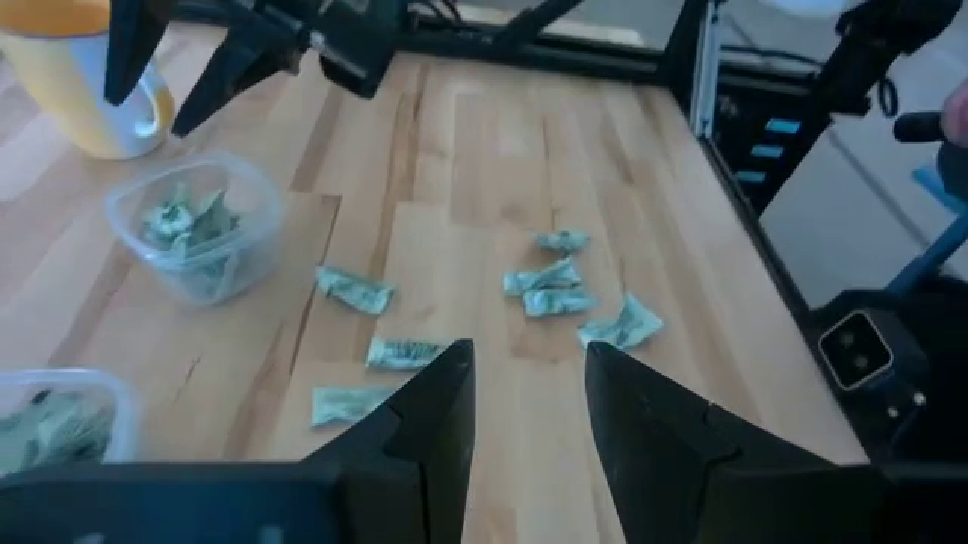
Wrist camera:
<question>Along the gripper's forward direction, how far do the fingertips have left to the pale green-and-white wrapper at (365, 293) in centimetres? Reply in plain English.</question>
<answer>About 20.5 centimetres, forward only.</answer>
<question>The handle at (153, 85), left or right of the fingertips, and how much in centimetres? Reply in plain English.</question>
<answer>I'd say 24.4 centimetres to the left.</answer>
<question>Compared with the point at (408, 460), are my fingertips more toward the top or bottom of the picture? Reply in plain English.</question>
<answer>The fingertips are closer to the top edge than the point at (408, 460).</answer>
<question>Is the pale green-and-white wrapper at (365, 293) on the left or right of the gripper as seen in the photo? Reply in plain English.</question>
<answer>My answer: left.</answer>
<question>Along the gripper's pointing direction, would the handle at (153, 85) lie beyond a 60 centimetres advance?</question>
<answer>no</answer>
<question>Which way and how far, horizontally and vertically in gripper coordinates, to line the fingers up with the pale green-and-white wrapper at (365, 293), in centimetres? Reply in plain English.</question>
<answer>Move the gripper 9.2 centimetres to the left and 6.6 centimetres down.</answer>
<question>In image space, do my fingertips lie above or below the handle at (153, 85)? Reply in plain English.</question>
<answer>The fingertips appear below the handle at (153, 85) in the image.</answer>
